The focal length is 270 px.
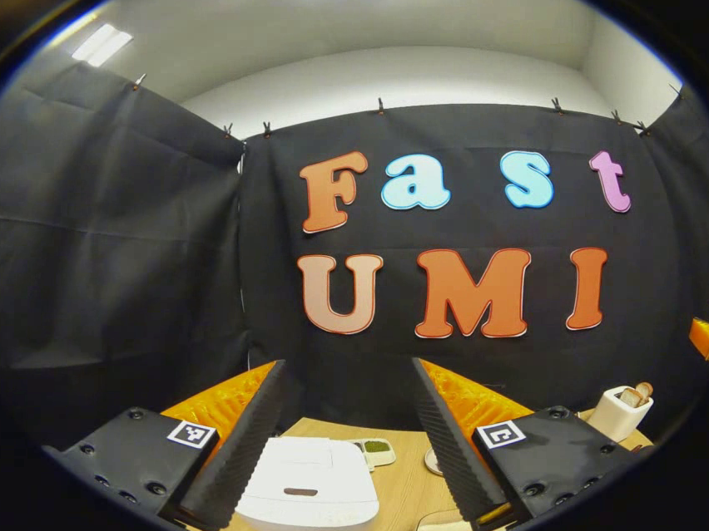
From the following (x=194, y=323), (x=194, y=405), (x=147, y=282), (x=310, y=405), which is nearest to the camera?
(x=194, y=405)

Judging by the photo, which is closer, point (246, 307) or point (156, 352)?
point (156, 352)

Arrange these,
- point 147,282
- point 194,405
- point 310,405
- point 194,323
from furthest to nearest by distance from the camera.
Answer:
point 310,405 > point 194,323 > point 147,282 > point 194,405

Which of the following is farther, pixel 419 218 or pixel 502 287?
pixel 419 218

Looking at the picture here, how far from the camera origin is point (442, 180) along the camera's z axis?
805mm

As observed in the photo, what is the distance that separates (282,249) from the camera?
103.0 centimetres

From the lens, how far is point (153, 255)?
0.647 m

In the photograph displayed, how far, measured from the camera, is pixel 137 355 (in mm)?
544

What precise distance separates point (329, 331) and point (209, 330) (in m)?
0.460

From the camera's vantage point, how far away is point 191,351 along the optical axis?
77.0 cm

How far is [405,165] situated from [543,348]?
2.727 ft

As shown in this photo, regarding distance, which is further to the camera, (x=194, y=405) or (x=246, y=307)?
(x=246, y=307)

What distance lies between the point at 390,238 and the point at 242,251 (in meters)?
0.659

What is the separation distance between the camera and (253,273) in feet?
3.496

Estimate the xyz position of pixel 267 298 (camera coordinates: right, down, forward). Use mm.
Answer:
(-353, 157, 1032)

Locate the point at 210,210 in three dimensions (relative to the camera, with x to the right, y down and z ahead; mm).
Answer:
(-574, -243, 924)

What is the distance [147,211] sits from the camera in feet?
2.067

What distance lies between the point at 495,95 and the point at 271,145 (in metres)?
1.120

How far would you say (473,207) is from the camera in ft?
2.503

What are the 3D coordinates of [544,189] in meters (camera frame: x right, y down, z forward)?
(0.626, -0.270, 0.673)

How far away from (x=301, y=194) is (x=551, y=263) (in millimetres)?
939

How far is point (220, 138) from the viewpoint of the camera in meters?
0.959

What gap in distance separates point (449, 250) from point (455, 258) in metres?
0.035
